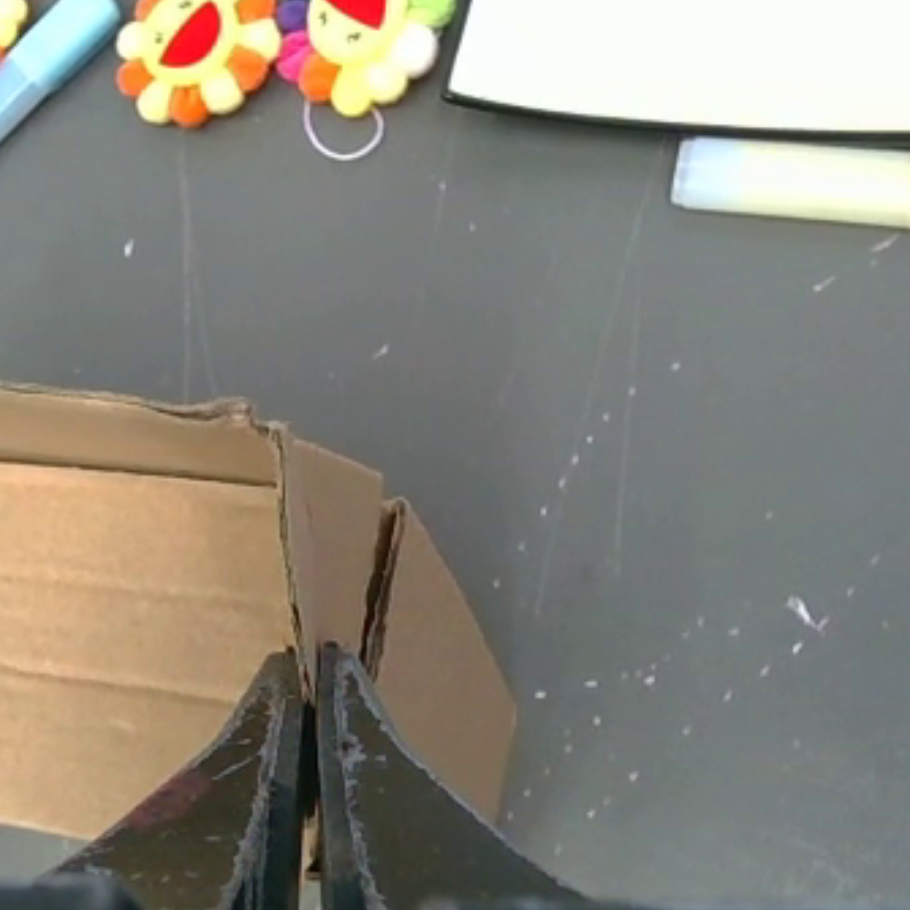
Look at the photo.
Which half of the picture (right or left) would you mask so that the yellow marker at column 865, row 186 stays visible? Left
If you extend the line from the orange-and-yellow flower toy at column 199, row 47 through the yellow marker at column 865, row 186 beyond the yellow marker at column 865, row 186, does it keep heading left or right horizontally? Right
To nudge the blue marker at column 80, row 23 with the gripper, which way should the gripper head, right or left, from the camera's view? Left
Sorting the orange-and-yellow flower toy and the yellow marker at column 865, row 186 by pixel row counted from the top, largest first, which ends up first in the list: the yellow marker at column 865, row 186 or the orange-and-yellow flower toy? The yellow marker
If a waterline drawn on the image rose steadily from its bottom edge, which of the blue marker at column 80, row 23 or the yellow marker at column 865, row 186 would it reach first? The yellow marker
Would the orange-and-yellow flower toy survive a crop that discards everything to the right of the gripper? Yes
